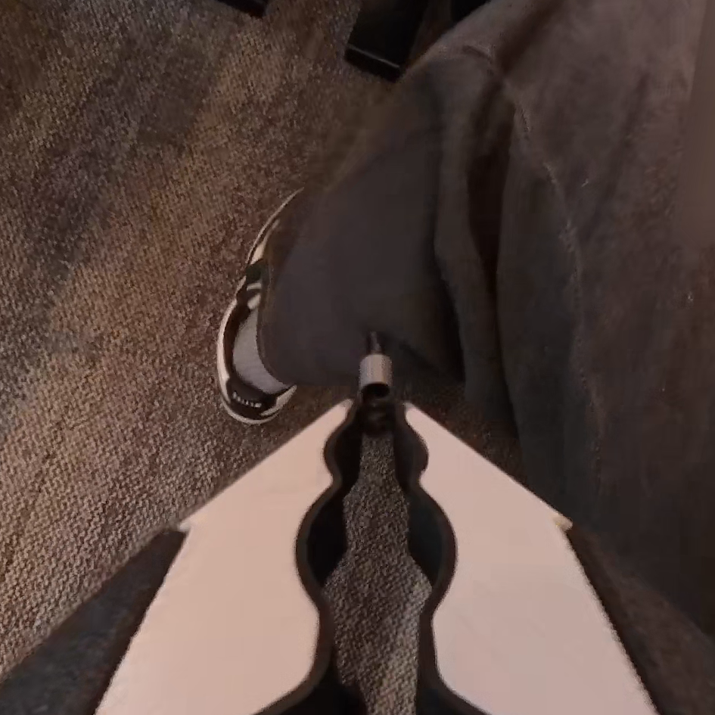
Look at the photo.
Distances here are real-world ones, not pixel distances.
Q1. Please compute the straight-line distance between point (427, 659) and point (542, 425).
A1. 0.139 meters.

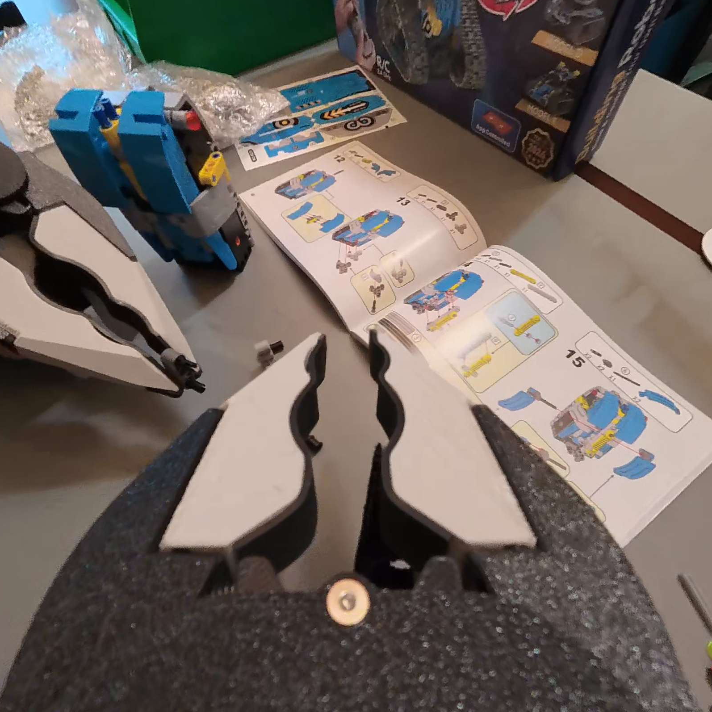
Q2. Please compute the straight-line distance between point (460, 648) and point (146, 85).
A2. 0.459 meters.

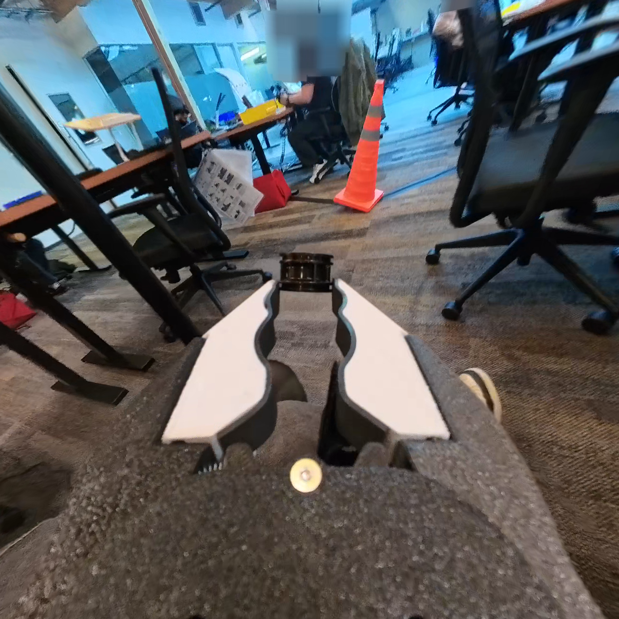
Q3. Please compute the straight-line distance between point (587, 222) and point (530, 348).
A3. 0.416 meters.

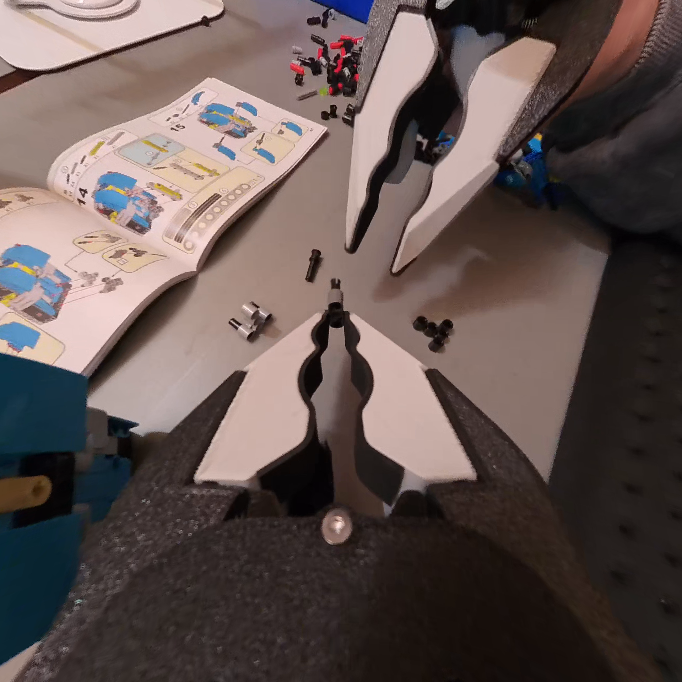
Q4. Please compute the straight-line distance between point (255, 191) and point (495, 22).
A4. 0.161 meters.

